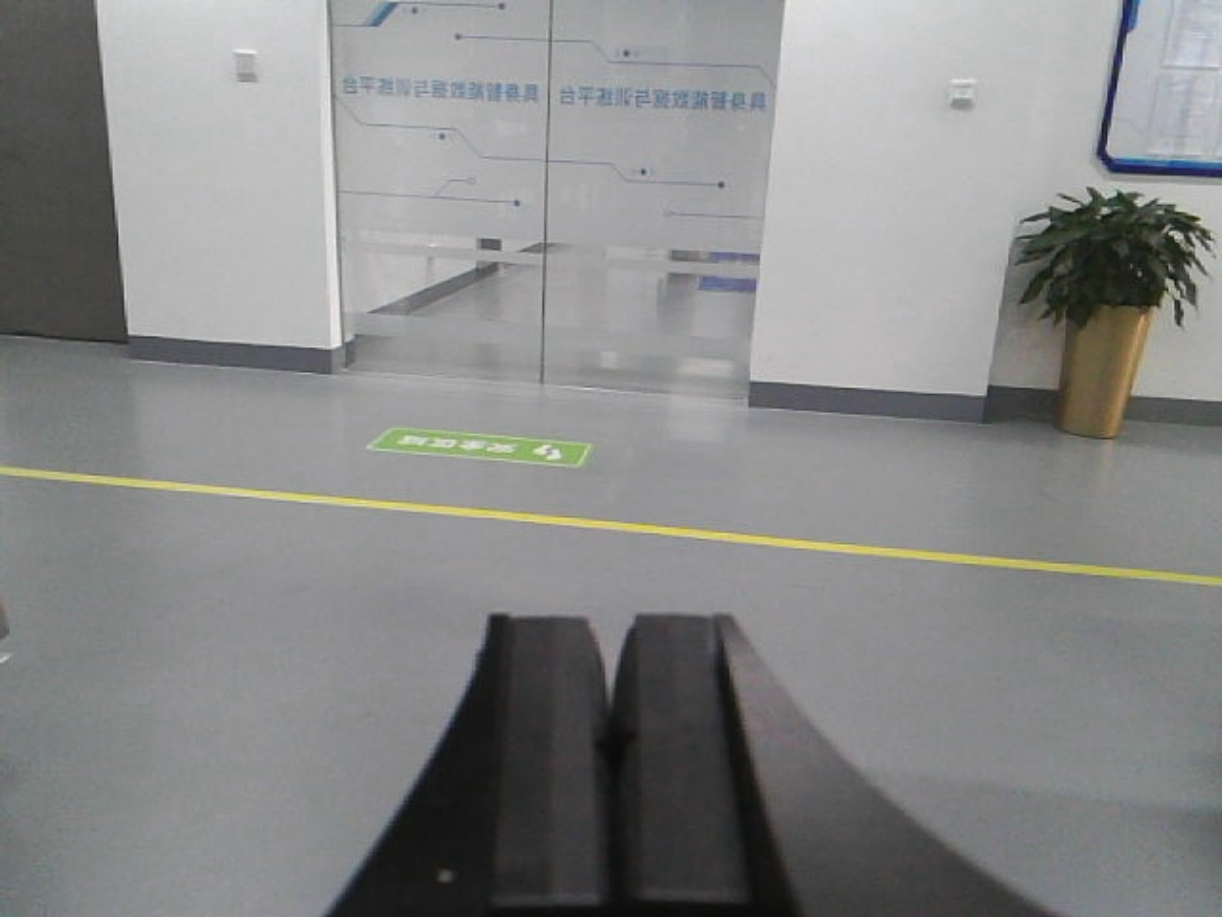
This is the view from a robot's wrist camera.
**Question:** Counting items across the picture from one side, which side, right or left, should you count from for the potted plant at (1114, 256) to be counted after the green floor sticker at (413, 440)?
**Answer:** Left.

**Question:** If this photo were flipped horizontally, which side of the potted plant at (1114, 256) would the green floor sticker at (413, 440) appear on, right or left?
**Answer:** Right.

